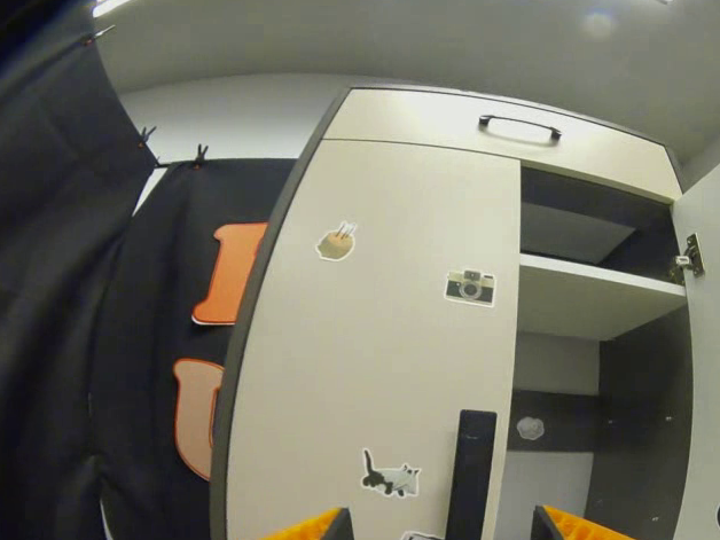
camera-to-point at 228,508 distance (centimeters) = 26.9
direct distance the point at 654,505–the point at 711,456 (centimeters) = 14.8
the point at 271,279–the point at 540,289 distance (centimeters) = 30.7
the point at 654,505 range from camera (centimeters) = 26.7
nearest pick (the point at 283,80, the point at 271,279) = point at 271,279
